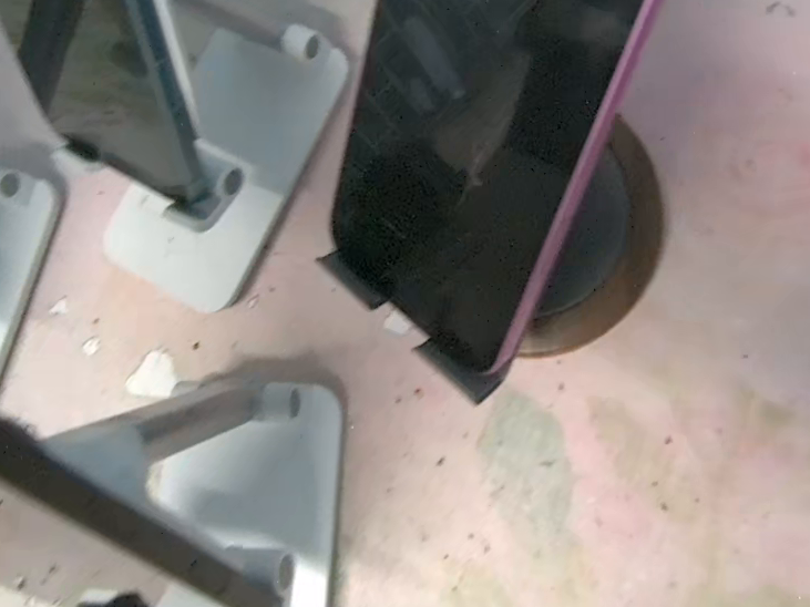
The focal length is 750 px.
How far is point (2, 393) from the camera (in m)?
0.303
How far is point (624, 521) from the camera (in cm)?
23.9
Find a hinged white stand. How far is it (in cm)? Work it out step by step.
Pixel: (267, 88)
Edges: (159, 287), (299, 27)
Span in pixels = sqrt((299 - 159)**2 + (287 - 27)**2) = 295 px
Real span ~ 11.0 cm
Depth = focal length * real span / span in pixels = 750 * 11.0 / 295 = 28.0 cm
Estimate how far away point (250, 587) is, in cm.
19.9
